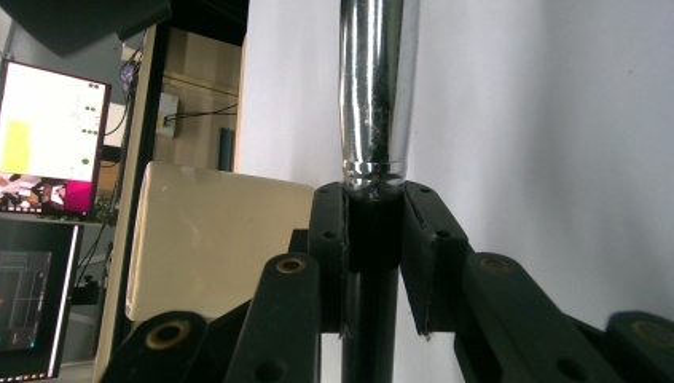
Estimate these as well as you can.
With the brush at 373,96 set to zero depth, the white table at 540,120 sits at 4 cm.
Straight-line distance, the wooden shelf at 204,88 to the cream cup at 214,240: 148 cm.
From where the picture was taken, the cream cup at 214,240 is about 18 cm away.
The camera is separated from the point at 568,288 by 11 cm.
Of the wooden shelf at 204,88 and the point at 611,21, the camera is farther from the wooden shelf at 204,88.
The point at 77,99 lies at roughly 147 cm from the camera.
